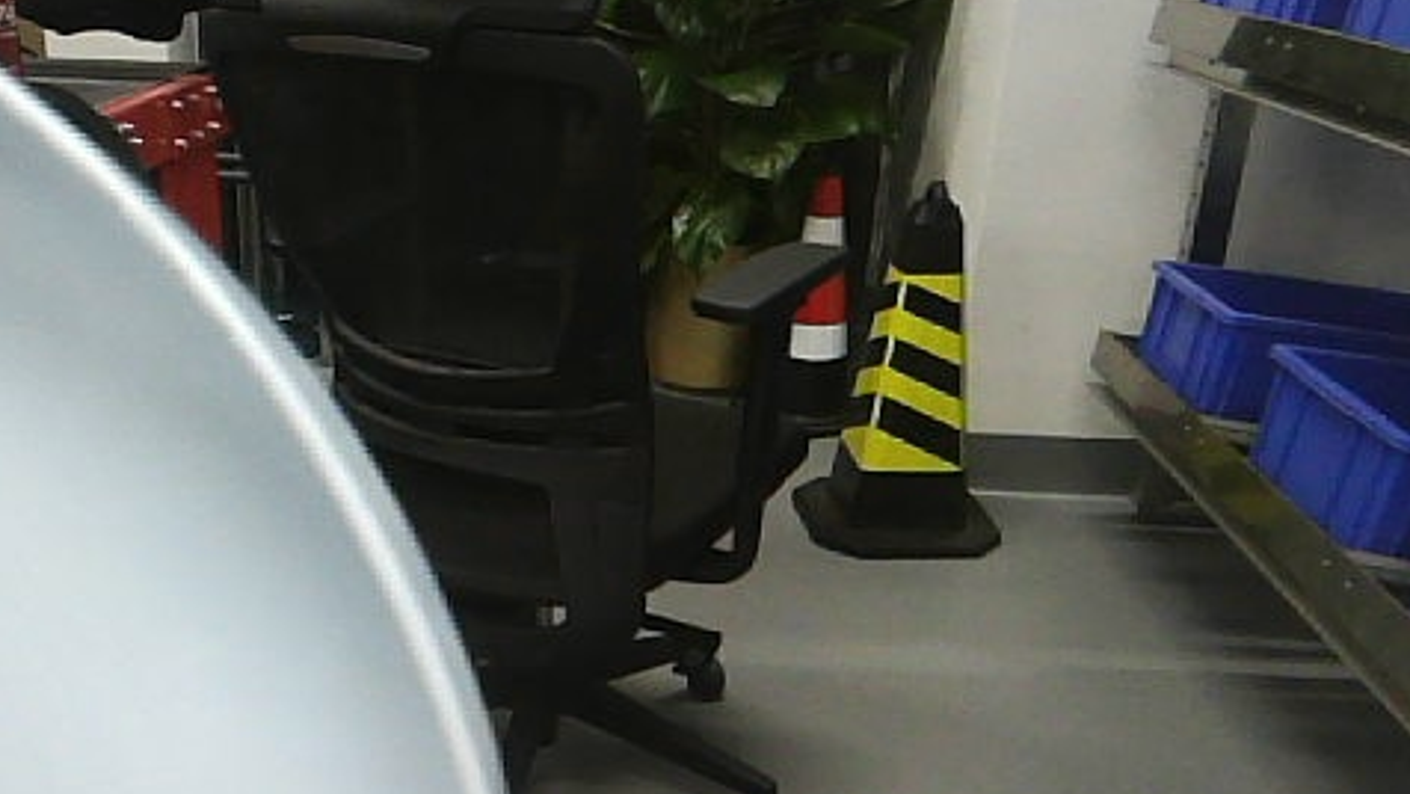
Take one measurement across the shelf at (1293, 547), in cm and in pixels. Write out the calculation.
Actual span ≈ 9.4 cm
Edge pixels: (1262, 577), (1316, 526)
Span in pixels = √((1316 - 1262)² + (577 - 526)²) = 74 px
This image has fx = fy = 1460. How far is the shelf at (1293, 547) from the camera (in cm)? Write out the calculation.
Distance = focal length · actual span / span in pixels = 1460 · 9.4 / 74 = 185.5 cm
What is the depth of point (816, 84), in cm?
292.4
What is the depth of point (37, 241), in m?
0.136
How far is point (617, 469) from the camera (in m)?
1.496
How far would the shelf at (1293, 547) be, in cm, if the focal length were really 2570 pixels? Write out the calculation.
Distance = focal length · actual span / span in pixels = 2570 · 9.4 / 74 = 326.5 cm
